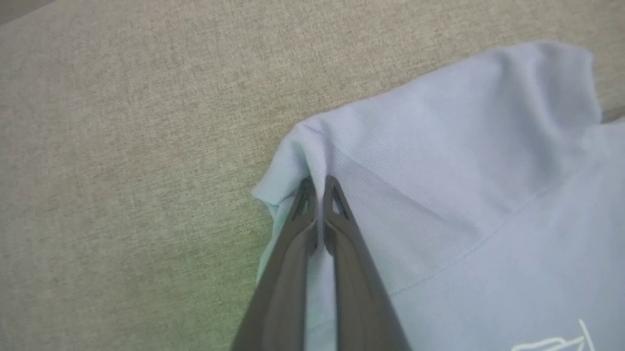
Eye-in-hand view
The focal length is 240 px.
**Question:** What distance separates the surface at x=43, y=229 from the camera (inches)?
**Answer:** 4.4 inches.

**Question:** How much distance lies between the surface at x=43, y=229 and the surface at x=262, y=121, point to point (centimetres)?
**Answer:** 12.0 centimetres.

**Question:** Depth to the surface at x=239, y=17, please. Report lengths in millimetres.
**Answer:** 125 millimetres.

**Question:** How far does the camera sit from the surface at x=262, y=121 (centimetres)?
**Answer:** 12.0 centimetres.

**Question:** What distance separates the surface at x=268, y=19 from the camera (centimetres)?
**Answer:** 12.4 centimetres.

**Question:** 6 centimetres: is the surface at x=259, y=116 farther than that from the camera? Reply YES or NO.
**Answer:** YES.

